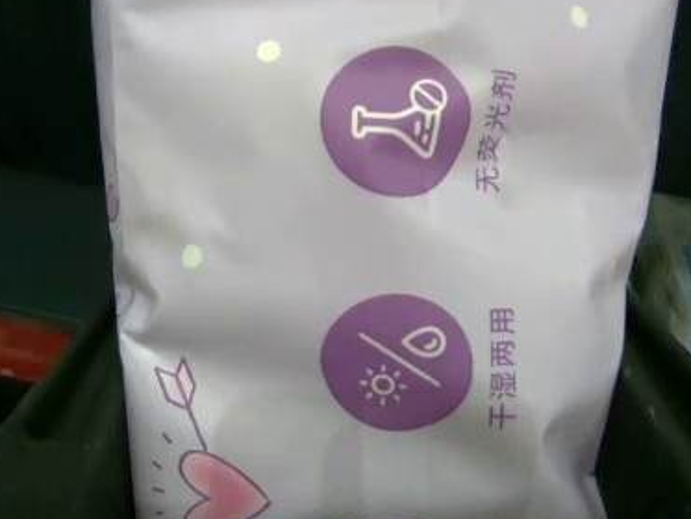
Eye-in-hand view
- What's the distance from my viewpoint to pixel (410, 364)? Answer in centimetres. Round it. Digits only.
= 8
- What's the z-distance of pixel (132, 241) from the camera? Answer in centimetres. Round it. Digits only.
= 8
- Range to pixel (143, 456)? Answer in centimetres. Round it. Digits only.
= 9
- In this picture, how far from the camera is pixel (364, 228)? Answer in centimetres. Round it. Digits only.
= 8
- Is distance camera to pixel (113, 495) smaller than 4cm? Yes or no?
= No
- Give the depth of pixel (189, 314) relative to the camera. Answer in centimetres. Round it. Digits only.
= 8
- From this vantage point, how far off is pixel (338, 43)? Answer in centimetres. Round it. Digits only.
= 8
